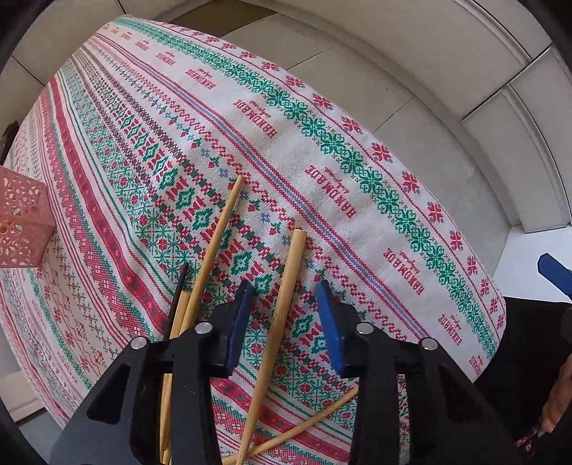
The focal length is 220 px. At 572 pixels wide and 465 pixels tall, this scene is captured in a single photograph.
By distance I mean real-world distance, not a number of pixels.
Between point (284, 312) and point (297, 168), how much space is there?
79 millimetres

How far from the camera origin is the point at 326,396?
0.109 metres

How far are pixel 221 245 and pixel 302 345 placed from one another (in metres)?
0.072

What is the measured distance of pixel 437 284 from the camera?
11.7cm

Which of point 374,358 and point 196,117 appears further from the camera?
point 196,117

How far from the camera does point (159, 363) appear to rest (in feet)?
0.208

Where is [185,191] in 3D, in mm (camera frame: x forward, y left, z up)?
(118, 59, 25)

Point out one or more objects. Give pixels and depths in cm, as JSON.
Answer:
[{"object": "table", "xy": [357, 186], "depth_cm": 12.1}]

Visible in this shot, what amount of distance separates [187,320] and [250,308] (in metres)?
0.036

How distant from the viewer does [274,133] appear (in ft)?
0.401

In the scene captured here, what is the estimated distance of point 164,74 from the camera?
0.421 ft

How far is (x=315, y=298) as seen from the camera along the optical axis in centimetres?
11.4

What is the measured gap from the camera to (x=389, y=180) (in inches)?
4.82

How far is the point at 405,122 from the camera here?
0.498m

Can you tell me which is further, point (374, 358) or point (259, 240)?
point (259, 240)

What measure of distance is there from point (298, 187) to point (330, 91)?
21.77 inches

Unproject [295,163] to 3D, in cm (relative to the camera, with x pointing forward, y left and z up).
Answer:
(12.1, -0.5, 4.0)
